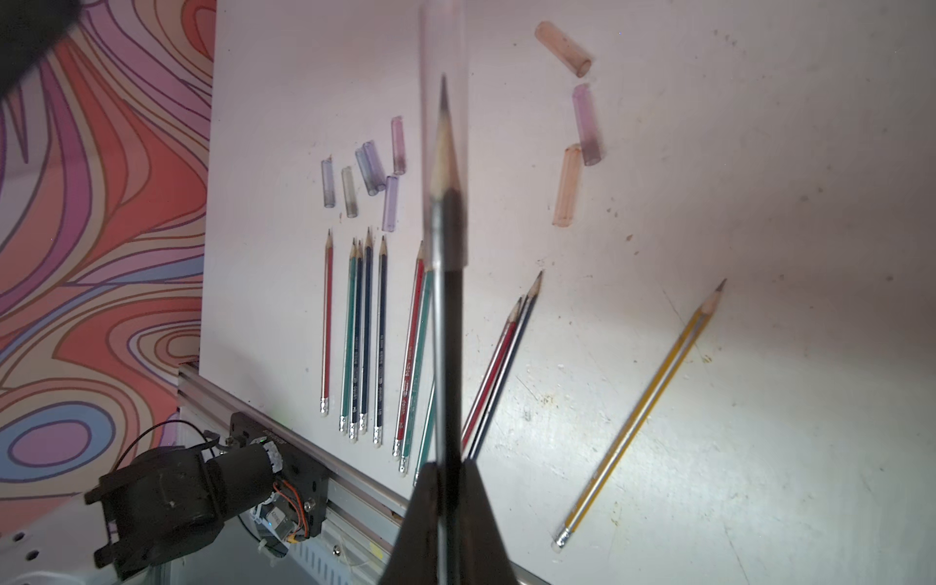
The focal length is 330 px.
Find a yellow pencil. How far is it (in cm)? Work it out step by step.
Location: (643, 411)
Endpoints: (555, 546), (725, 279)
Span in pixels = sqrt((725 - 555)**2 + (546 - 279)**2) = 317 px
Actual span ~ 18.9 cm
Distance from the camera = focal length * actual span / span in pixels = 330 * 18.9 / 317 = 19.7 cm
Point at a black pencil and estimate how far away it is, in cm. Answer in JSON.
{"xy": [447, 355], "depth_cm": 9.1}
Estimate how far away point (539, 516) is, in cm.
23.0
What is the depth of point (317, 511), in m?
0.341
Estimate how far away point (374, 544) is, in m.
0.309
